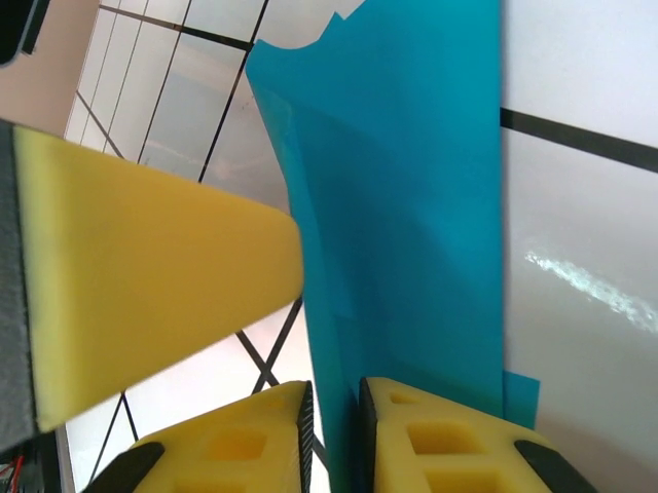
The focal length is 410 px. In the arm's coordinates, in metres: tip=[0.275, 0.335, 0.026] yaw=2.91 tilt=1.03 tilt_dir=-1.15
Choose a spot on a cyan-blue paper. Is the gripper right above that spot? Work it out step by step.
Cyan-blue paper: at (380, 113)
Where the gripper would land: (337, 400)
Error right in the picture ≈ 0.011 m
Error up in the picture ≈ 0.076 m
Picture right, in the arm's axes = (cos(yaw), sin(yaw)) = (cos(2.91), sin(2.91)) = (-0.973, 0.230)
Picture up, in the arm's axes = (-sin(yaw), cos(yaw)) = (-0.230, -0.973)
Move = error right × picture right + error up × picture up = 0.011 × (-0.973, 0.230) + 0.076 × (-0.230, -0.973) = (-0.028, -0.071) m
New position = tip + move = (0.275, 0.335) + (-0.028, -0.071) = (0.247, 0.264) m
Length of the move = √((-0.028)² + (-0.071)²) = 0.076 m
Lined up (within 0.02 m)? 0.076 ≥ 0.02, so no
